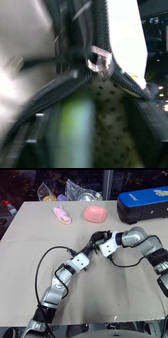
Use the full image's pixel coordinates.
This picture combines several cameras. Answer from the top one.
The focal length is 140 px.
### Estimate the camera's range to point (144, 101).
76 millimetres

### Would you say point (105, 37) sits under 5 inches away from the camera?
yep

